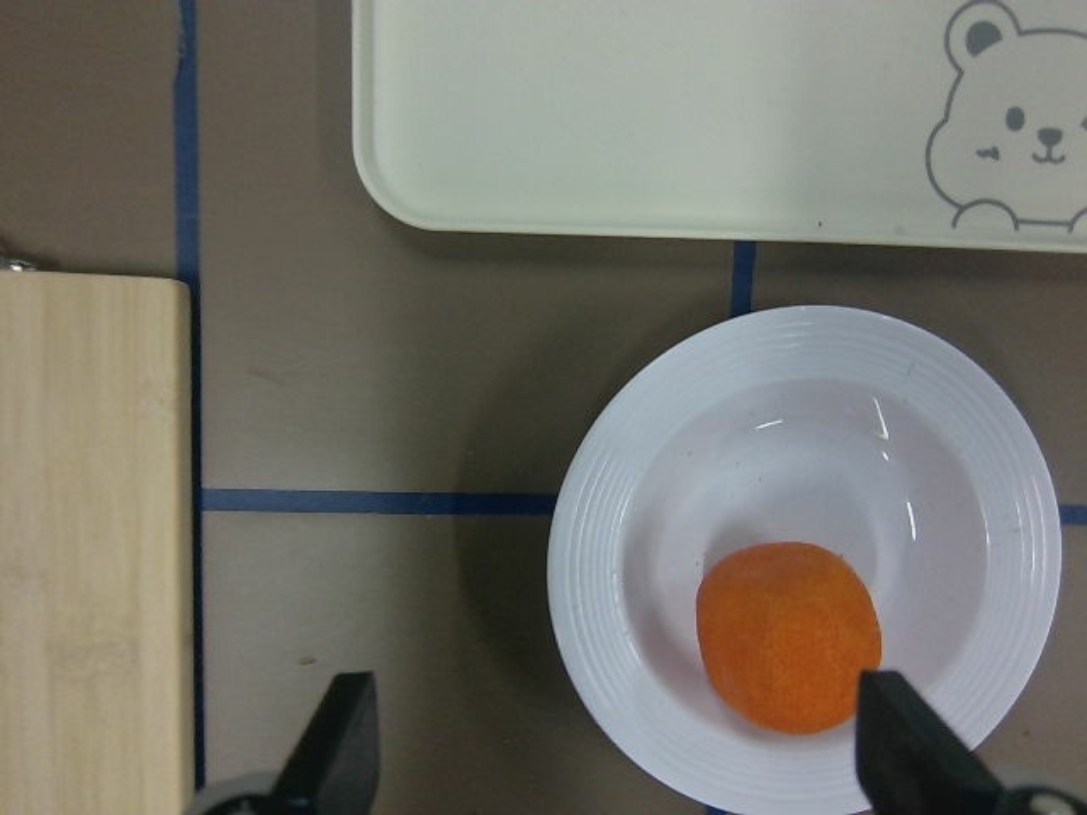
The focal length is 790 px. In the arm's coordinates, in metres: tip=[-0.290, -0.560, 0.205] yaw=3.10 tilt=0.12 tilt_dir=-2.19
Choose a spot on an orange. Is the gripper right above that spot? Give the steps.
Orange: pixel (790, 637)
Where the gripper would land: (554, 542)
Error right in the image ≈ 0.089 m
Error up in the image ≈ -0.034 m
Image right, in the arm's axes = (cos(yaw), sin(yaw)) = (cos(3.10), sin(3.10)) = (-0.999, 0.042)
Image up, in the arm's axes = (-sin(yaw), cos(yaw)) = (-0.042, -0.999)
Move = error right · image right + error up · image up = 0.089 · (-0.999, 0.042) + (-0.034) · (-0.042, -0.999) = (-0.087, 0.038) m
New position = tip + move = (-0.290, -0.560) + (-0.087, 0.038) = (-0.377, -0.522) m
Distance to move = √((-0.087)² + 0.038²) = 0.095 m
Lined up (within 0.02 m)? 0.095 ≥ 0.02, so no
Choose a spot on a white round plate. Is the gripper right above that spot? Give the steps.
White round plate: pixel (836, 428)
Where the gripper would land: (554, 542)
Error right in the image ≈ 0.129 m
Error up in the image ≈ 0.044 m
Image right, in the arm's axes = (cos(yaw), sin(yaw)) = (cos(3.10), sin(3.10)) = (-0.999, 0.042)
Image up, in the arm's axes = (-sin(yaw), cos(yaw)) = (-0.042, -0.999)
Move = error right · image right + error up · image up = 0.129 · (-0.999, 0.042) + 0.044 · (-0.042, -0.999) = (-0.131, -0.039) m
New position = tip + move = (-0.290, -0.560) + (-0.131, -0.039) = (-0.421, -0.599) m
Distance to move = √((-0.131)² + (-0.039)²) = 0.137 m
Lined up (within 0.02 m)? 0.137 ≥ 0.02, so no
